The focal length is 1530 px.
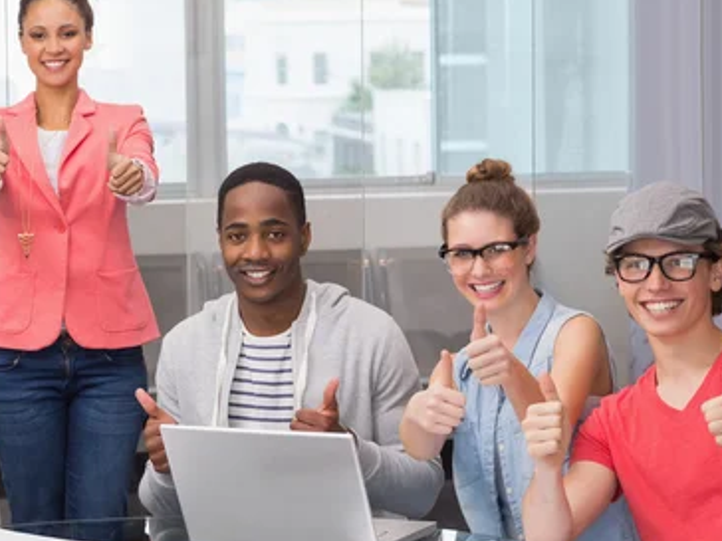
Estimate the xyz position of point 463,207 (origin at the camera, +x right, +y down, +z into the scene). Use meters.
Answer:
(0.18, -0.11, 2.67)

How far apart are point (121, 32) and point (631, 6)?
1.97 metres

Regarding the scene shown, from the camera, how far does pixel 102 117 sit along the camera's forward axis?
3.33 meters

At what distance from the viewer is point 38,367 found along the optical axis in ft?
10.4

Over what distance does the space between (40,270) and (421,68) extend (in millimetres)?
2478

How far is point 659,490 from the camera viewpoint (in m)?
2.26

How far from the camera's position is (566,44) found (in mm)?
4723

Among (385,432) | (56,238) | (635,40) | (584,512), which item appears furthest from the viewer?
(635,40)

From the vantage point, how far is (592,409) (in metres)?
2.62

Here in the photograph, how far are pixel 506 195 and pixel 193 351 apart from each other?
0.64m

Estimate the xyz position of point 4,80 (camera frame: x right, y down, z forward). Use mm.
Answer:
(-1299, -696, 5553)

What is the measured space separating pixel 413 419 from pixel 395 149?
2.87 metres

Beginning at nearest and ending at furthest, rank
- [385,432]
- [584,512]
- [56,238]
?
1. [584,512]
2. [385,432]
3. [56,238]

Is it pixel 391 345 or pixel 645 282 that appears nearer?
pixel 645 282

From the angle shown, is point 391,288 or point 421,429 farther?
point 391,288

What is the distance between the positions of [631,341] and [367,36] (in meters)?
1.58

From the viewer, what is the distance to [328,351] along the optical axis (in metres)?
2.76

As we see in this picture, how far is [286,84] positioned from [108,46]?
28.3 inches

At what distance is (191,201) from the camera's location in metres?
4.90

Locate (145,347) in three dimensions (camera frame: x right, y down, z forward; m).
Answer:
(-0.79, 0.28, 5.61)

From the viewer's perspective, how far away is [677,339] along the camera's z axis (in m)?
2.32

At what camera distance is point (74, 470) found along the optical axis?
10.5ft
